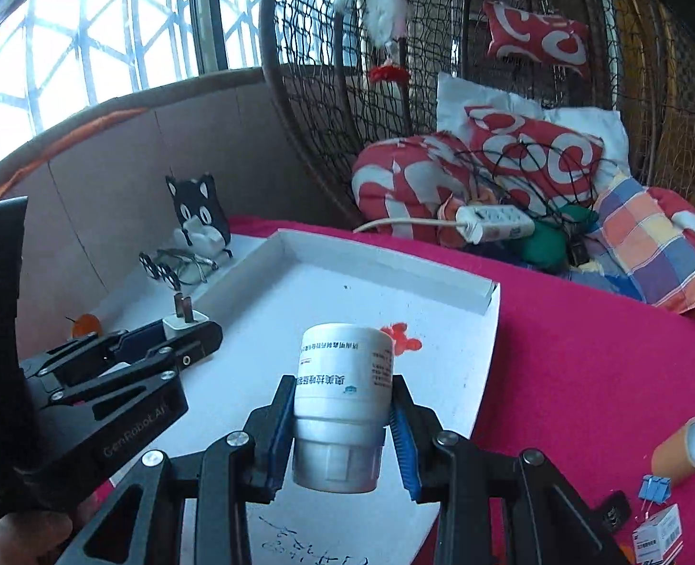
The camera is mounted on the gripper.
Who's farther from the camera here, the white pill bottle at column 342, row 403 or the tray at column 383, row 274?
The tray.
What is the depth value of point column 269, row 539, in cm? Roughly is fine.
13 centimetres.
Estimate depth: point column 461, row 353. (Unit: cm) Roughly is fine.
23 centimetres.
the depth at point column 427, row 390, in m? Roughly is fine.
0.21 metres.
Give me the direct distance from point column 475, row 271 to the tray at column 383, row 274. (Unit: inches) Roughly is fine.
4 inches.
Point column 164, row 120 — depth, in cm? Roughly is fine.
36 centimetres.
